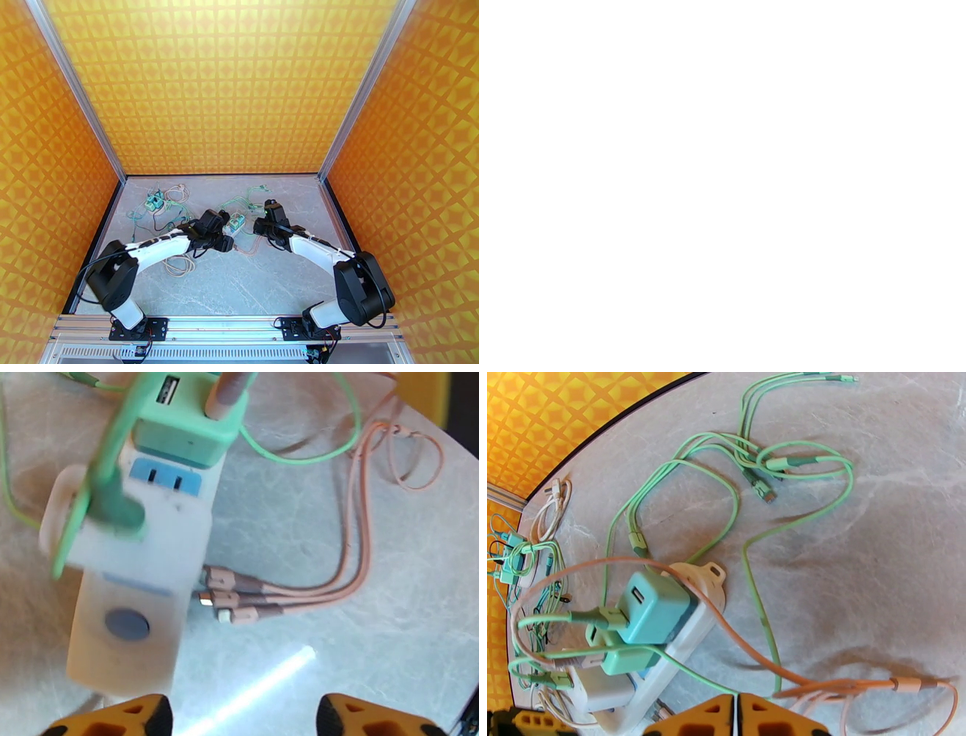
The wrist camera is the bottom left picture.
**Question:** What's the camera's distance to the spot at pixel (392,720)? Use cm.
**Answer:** 6.7 centimeters

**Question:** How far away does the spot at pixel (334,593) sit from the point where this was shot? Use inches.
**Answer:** 7.5 inches

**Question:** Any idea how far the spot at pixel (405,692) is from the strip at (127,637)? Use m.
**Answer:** 0.223 meters

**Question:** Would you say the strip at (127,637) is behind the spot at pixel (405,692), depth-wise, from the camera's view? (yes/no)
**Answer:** no

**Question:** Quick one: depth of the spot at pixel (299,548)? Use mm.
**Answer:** 188 millimeters

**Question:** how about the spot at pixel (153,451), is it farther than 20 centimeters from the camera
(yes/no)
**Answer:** no

